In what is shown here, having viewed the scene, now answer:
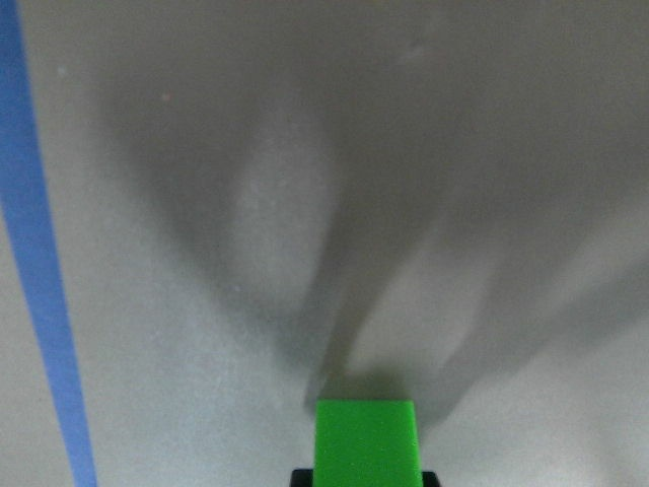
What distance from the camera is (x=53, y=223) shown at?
101 mm

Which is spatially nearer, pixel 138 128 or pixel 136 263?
pixel 138 128

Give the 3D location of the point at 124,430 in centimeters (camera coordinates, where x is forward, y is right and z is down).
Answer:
(17.1, -7.3, 6.9)

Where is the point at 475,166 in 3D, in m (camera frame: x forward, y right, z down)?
(0.088, 0.028, -0.014)

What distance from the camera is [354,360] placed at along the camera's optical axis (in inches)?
5.31

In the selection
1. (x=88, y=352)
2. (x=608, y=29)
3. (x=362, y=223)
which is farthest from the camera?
(x=88, y=352)

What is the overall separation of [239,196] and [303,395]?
81 mm

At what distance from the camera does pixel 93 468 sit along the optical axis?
19.6cm

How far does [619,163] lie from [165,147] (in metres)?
0.084

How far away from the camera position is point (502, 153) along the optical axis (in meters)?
0.086

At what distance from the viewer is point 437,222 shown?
0.322 ft

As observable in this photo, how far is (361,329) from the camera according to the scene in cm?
12.4

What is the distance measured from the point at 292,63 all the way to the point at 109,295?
77mm

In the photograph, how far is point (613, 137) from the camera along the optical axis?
83 mm

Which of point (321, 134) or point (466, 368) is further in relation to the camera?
point (466, 368)

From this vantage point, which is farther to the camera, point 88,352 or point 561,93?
point 88,352

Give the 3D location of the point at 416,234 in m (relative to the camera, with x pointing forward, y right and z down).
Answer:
(0.101, 0.019, -0.002)

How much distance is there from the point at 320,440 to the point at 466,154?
9.4 centimetres

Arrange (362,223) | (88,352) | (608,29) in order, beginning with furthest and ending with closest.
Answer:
(88,352)
(362,223)
(608,29)

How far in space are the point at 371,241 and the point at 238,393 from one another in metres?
0.077

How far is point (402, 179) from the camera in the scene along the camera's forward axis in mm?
90

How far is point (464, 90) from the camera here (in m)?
0.078
